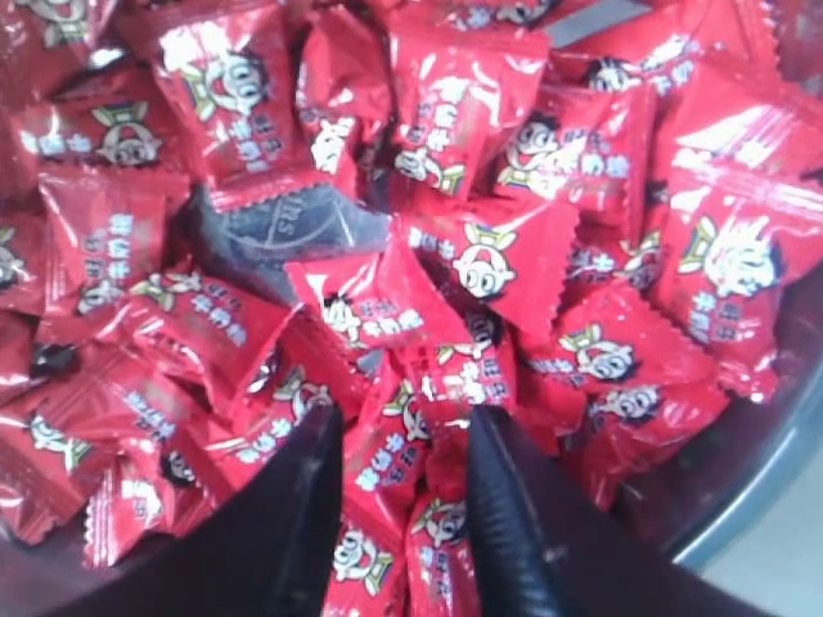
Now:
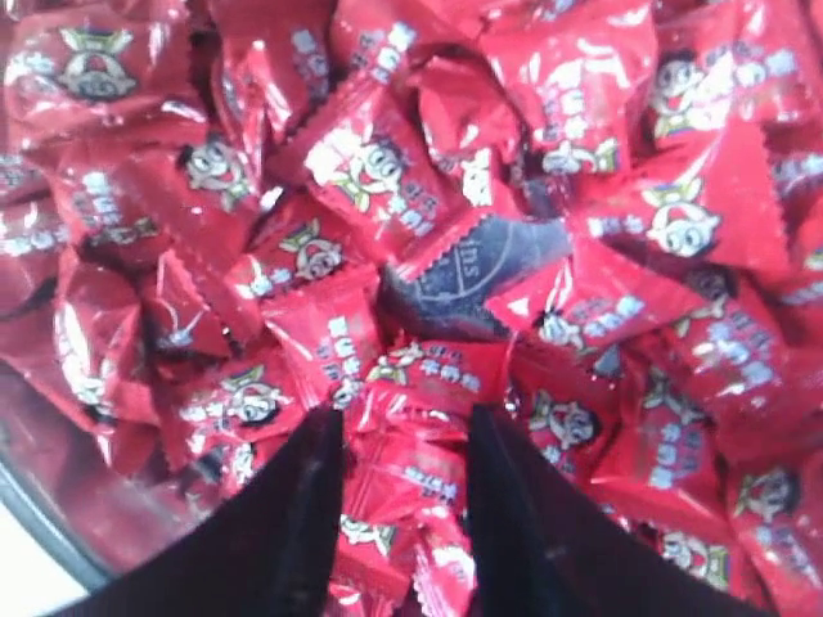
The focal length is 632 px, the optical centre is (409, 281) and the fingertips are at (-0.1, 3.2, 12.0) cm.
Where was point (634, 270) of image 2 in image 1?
[429, 289]
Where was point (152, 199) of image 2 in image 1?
out of view
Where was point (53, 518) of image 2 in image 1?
out of view
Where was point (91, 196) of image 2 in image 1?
out of view
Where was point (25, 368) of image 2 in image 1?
out of view
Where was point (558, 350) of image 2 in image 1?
[332, 334]
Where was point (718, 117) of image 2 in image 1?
[552, 189]
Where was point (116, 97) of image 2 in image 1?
out of view
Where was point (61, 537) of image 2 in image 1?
out of view
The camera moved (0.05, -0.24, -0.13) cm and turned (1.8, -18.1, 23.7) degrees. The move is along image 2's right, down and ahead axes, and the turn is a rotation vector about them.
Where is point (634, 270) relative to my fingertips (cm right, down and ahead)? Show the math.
In image 1: (429, 289)
Lens distortion: small
With the camera's turn undone = (429, 289) rotated by (-1.8, 18.1, -23.7) degrees = (638, 258)
Disparity in y = 258 - 270 = -12 px
Pixels from centre = 258 - 281 = -23 px
Depth = (focal length · move down - pixels from centre · move ahead) / disparity = (632 · (-0.24) - (-23) · (-0.13)) / (-12) = (-151.68 - 2.99) / (-12) = -154.67 / (-12) = 12.9 cm
Right of the camera = (x - centre x) · depth / focal length = (634 - 409) · 12.9 / 632 = 4.6 cm
Down from the camera = (y - centre y) · depth / focal length = (270 - 281) · 12.9 / 632 = -0.2 cm
Offset = (right, down, depth) - fingertips = (4.6, -0.2, 12.9) - (-0.1, 3.2, 12.0) = (4.7, -3.4, 0.9) cm
Is that point where the fingertips would close? no
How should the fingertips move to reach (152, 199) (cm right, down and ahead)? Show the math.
In image 1: out of view, so can't triangulate
Depth ≈ 12.8 cm
Right of the camera = (x - centre x) · depth / focal length = (152 - 409) · 12.8 / 632 = -5.2 cm
Down from the camera = (y - centre y) · depth / focal length = (199 - 281) · 12.8 / 632 = -1.7 cm
Offset = (right, down, depth) - fingertips = (-5.2, -1.7, 12.8) - (-0.1, 3.2, 12.0) = (-5.1, -4.9, 0.8) cm
Is that point where the fingertips would close? no
